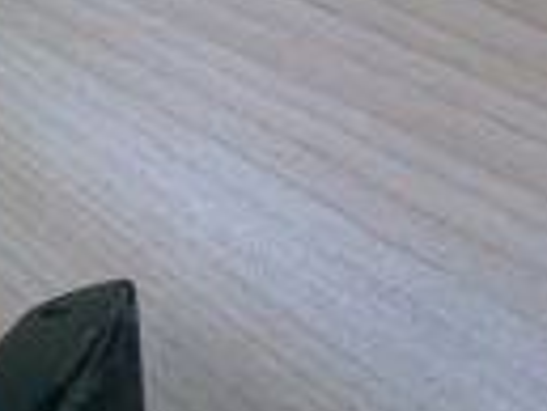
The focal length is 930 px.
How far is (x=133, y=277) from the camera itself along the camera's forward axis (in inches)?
4.68

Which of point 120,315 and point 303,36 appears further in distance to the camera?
point 303,36

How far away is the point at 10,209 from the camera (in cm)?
12.6

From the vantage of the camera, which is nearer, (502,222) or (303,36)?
(502,222)

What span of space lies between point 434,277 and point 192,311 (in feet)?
0.100

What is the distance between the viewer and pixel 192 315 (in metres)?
0.115

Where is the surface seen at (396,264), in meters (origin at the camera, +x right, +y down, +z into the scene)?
(0.016, 0.008, 0.117)

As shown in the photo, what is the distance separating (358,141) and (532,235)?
27 millimetres

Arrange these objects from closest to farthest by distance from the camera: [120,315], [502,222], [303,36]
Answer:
[120,315], [502,222], [303,36]

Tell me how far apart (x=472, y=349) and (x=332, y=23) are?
57mm

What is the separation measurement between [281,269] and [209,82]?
0.034 m

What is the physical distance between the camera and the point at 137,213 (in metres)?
0.124

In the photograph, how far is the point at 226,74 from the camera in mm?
137

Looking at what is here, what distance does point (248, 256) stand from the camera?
11.9 cm

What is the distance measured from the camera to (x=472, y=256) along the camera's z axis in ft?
0.381

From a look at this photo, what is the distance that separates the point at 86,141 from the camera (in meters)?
0.132

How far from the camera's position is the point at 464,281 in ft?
0.375

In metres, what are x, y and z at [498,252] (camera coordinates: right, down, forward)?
(0.029, 0.006, 0.116)

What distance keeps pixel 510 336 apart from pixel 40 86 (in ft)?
0.250

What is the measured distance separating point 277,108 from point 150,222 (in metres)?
0.025

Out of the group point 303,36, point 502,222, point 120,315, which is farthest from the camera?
point 303,36

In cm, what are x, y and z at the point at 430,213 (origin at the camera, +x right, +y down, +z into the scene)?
(2.1, 0.1, 12.0)
